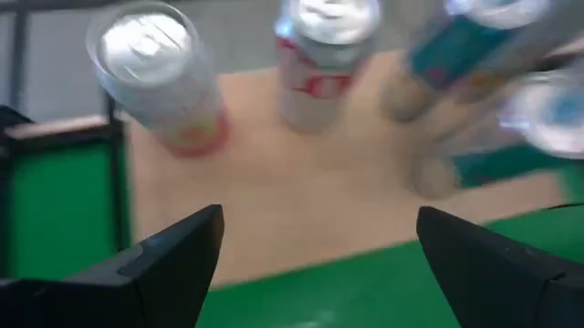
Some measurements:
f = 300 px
I need the distance from the fingertips to the can at (155, 73). (Unit: metres) Round it.
About 0.12 m
In a straight line, how far is the lid at (338, 22) from the fingertips, in metres? Round it.
About 0.12 m
